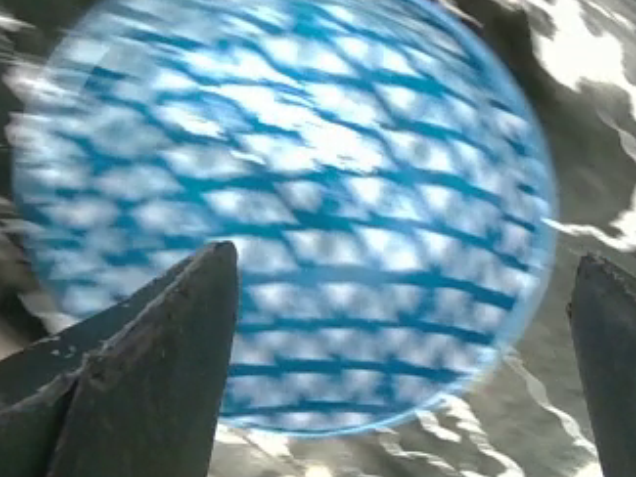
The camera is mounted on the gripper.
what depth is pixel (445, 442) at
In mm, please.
Close to 266 mm.
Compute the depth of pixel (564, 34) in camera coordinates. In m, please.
That's 0.20 m.
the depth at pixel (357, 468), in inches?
About 11 in.
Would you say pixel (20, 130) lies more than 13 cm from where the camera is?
yes
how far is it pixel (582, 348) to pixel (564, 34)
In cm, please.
Best guess: 10 cm.
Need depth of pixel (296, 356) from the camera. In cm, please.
Estimated at 18 cm.
